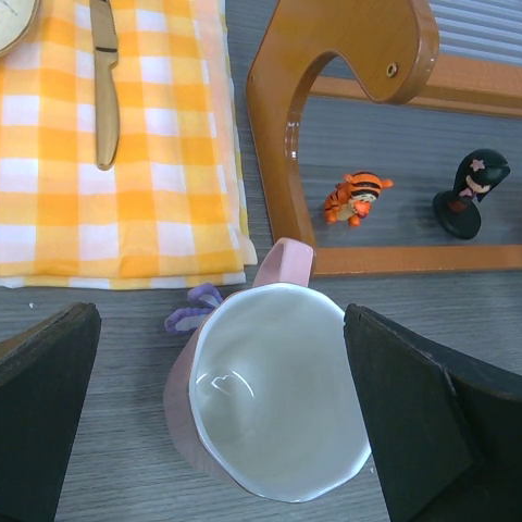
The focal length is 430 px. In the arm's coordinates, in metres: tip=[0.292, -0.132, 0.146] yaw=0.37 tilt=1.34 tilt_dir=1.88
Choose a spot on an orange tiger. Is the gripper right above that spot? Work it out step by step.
Orange tiger: pixel (353, 196)
Spot straight below the gripper: (209, 329)
Gap right in the picture ≈ 0.111 m
Gap up in the picture ≈ 0.117 m
Picture right, in the arm's axes = (cos(yaw), sin(yaw)) = (cos(0.37), sin(0.37)) = (0.932, 0.362)
Picture up, in the arm's axes = (-sin(yaw), cos(yaw)) = (-0.362, 0.932)
Move = gap right × picture right + gap up × picture up = 0.111 × (0.932, 0.362) + 0.117 × (-0.362, 0.932) = (0.061, 0.149) m
New position = tip + move = (0.292, -0.132) + (0.061, 0.149) = (0.353, 0.017) m
Length of the move = √(0.061² + 0.149²) = 0.161 m
Lined up (within 0.02 m)? 0.161 ≥ 0.02, so no
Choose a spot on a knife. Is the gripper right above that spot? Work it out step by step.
Knife: pixel (104, 35)
Spot straight below the gripper: (209, 329)
Gap right in the picture ≈ -0.070 m
Gap up in the picture ≈ 0.271 m
Picture right, in the arm's axes = (cos(yaw), sin(yaw)) = (cos(0.37), sin(0.37)) = (0.932, 0.362)
Picture up, in the arm's axes = (-sin(yaw), cos(yaw)) = (-0.362, 0.932)
Move = gap right × picture right + gap up × picture up = -0.070 × (0.932, 0.362) + 0.271 × (-0.362, 0.932) = (-0.163, 0.227) m
New position = tip + move = (0.292, -0.132) + (-0.163, 0.227) = (0.129, 0.095) m
Length of the move = √((-0.163)² + 0.227²) = 0.279 m
Lined up (within 0.02 m)? 0.279 ≥ 0.02, so no
